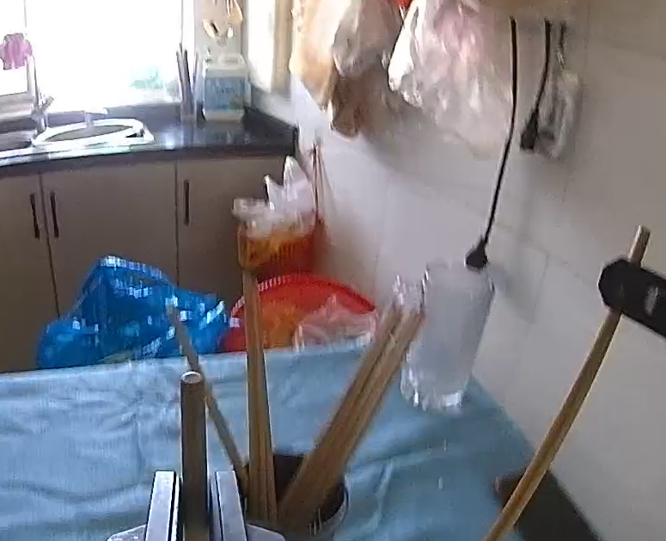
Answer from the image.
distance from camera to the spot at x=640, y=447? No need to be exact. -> 55 centimetres
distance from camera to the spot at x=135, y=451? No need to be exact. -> 46 centimetres
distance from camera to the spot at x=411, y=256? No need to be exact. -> 103 centimetres
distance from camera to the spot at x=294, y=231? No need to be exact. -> 132 centimetres
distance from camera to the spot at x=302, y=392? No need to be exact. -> 59 centimetres
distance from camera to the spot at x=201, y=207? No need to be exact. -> 146 centimetres
